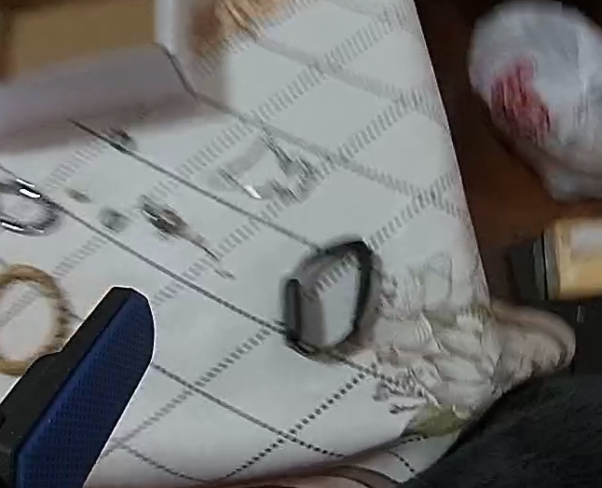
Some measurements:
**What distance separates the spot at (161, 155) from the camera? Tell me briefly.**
It's roughly 38.0 centimeters from the lens.

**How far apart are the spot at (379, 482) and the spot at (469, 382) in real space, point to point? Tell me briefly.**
Close to 10.2 centimeters.

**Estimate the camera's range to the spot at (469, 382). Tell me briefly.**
The camera is 33.6 centimeters from the spot at (469, 382).

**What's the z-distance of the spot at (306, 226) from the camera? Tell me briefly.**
It's roughly 36.2 centimeters from the lens.

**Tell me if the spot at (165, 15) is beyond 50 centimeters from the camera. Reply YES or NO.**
NO

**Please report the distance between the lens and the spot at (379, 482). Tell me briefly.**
Close to 37.3 centimeters.

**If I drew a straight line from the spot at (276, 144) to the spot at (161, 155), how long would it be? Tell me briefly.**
7.9 centimeters or so.

